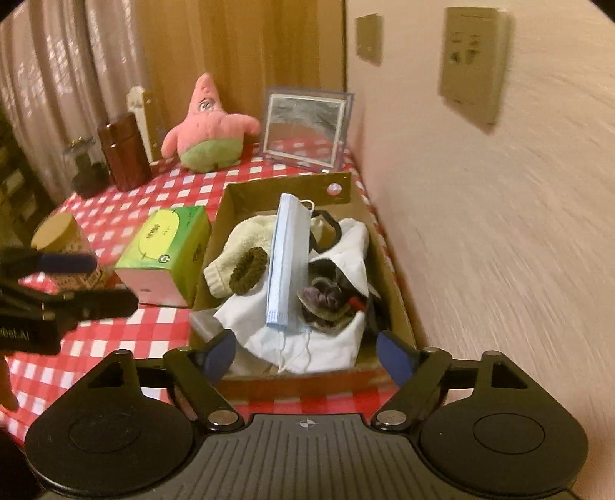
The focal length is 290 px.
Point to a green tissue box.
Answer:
(165,254)

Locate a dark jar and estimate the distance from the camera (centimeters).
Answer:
(83,165), 59.1 centimeters

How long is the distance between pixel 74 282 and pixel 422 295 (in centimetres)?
51.4

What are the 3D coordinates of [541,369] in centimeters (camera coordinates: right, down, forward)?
(13.5, 6.0, 11.6)

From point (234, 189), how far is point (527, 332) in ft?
1.513

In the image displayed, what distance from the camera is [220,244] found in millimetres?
391

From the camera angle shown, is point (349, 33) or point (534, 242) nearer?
point (534, 242)

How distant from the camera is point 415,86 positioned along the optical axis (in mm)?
260

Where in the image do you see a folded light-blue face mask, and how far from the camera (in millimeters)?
[288,262], 311 millimeters

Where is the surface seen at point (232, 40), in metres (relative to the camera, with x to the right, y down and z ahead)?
(-0.185, -0.556, 0.531)

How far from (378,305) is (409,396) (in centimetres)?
24.6

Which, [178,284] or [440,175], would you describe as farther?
[178,284]

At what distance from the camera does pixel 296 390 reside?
10.42 inches

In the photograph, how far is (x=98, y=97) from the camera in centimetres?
119.0

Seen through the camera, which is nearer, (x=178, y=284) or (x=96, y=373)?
(x=96, y=373)

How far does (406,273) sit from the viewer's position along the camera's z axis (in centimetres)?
37.1

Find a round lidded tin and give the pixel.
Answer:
(58,231)

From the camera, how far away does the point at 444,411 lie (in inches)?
2.37

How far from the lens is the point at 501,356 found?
0.085 meters

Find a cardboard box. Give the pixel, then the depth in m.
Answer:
[269,190], 0.484 m

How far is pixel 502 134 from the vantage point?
0.464 feet

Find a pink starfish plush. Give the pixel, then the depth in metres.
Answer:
(210, 127), 0.572 metres

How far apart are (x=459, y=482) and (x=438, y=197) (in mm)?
263
